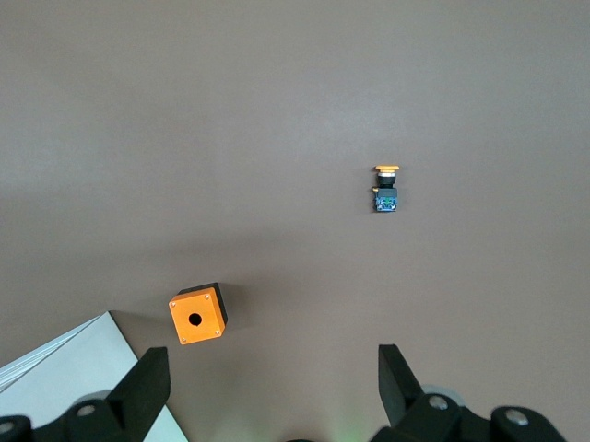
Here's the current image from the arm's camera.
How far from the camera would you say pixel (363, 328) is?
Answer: 0.66m
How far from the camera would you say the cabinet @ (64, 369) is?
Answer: 0.50m
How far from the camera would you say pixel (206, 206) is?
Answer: 0.63m
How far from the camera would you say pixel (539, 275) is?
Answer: 0.65m
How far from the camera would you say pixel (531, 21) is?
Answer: 0.58m
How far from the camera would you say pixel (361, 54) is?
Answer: 0.59m
